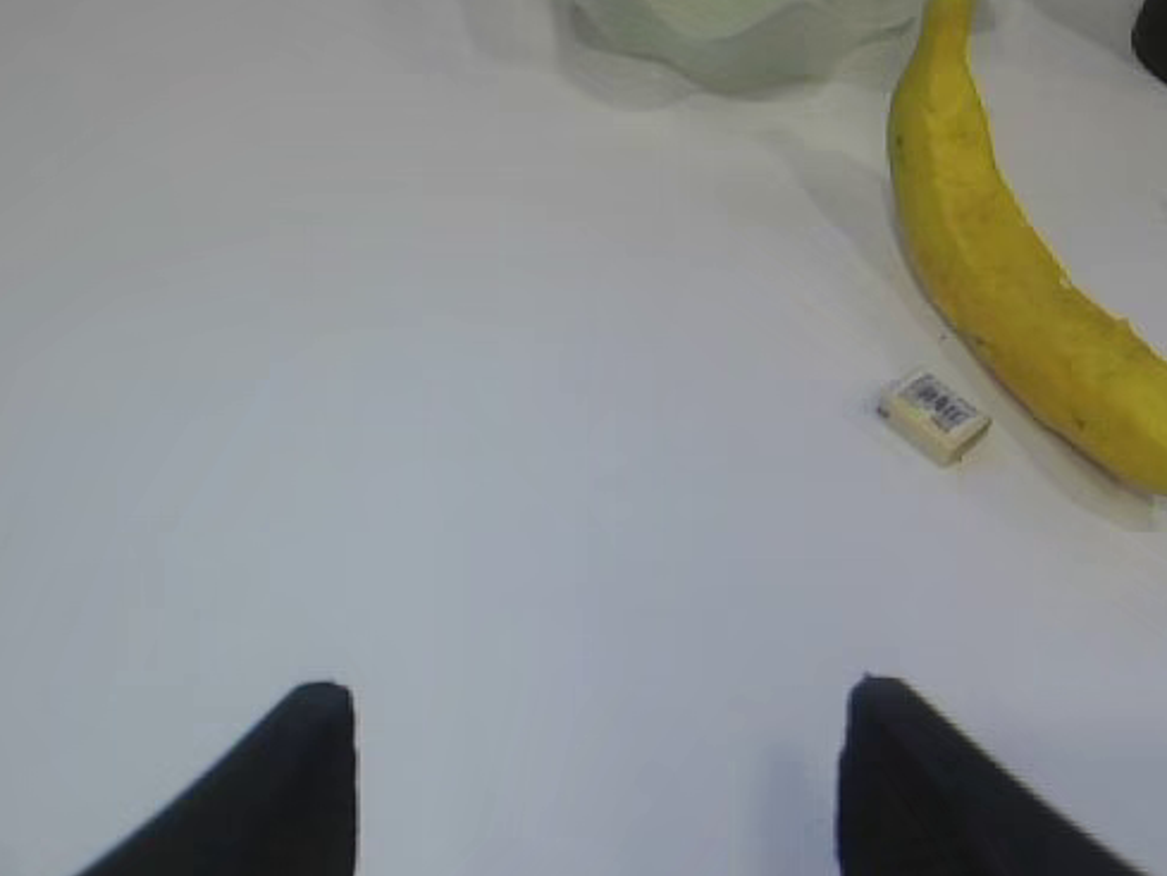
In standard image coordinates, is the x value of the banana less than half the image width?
No
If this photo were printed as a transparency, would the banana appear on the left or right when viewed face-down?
Left
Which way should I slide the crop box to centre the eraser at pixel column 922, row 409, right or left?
Right
